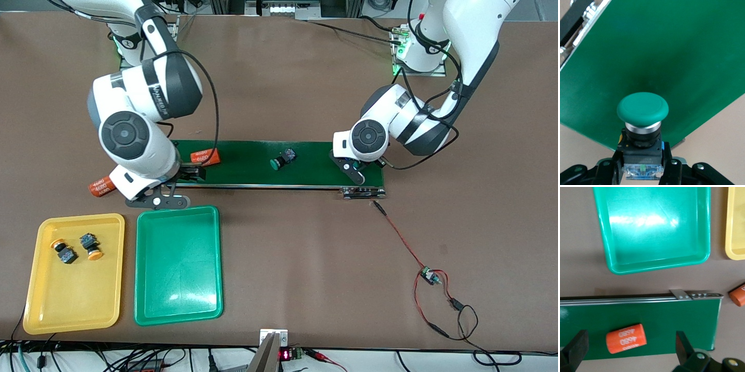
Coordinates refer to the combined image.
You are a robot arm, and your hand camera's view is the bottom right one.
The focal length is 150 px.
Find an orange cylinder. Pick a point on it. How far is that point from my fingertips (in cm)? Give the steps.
Where the fingertips would meet: at (633, 334), depth ≈ 16.4 cm
Orange cylinder: at (626, 338), depth ≈ 33.0 cm
Forward = object depth − fingertip depth = 33.0 − 16.4 = 16.6 cm
Right of the fingertips ≈ -2.7 cm
Down from the fingertips ≈ 6.9 cm
Straight-line distance = √(forward² + right² + down²) = √(16.6² + (-2.7)² + 6.9²) = 18.2 cm
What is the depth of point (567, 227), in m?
0.342
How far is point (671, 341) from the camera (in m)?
0.376
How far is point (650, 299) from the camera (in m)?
0.351
